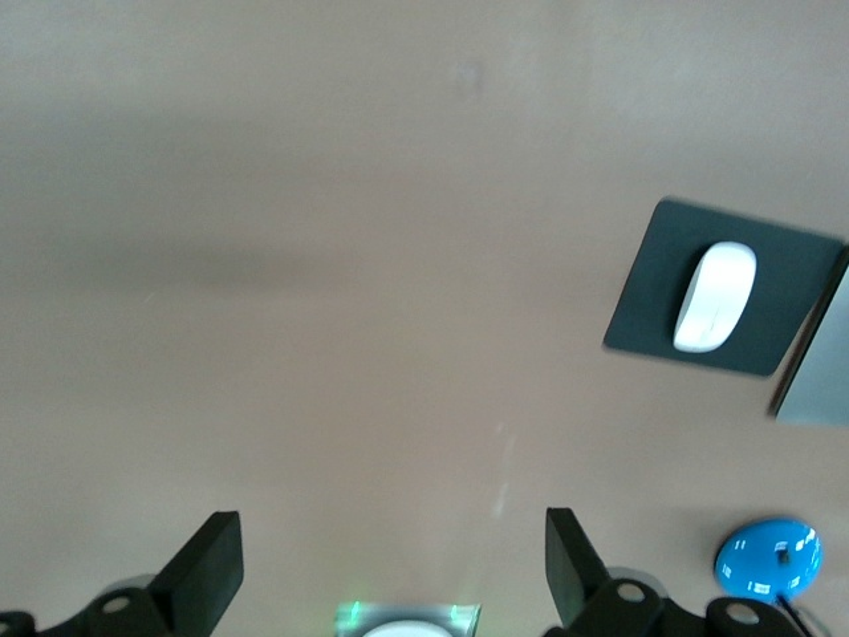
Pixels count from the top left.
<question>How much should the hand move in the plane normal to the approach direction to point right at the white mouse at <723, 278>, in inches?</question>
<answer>Move 11.4 inches to the right and 3.1 inches up.</answer>
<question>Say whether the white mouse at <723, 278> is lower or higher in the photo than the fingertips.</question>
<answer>The white mouse at <723, 278> is higher in the photo.</answer>
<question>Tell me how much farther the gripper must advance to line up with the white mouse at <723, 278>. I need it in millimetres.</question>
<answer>Estimated 329 millimetres.</answer>
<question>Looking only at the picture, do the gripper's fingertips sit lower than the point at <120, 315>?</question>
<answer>Yes.</answer>
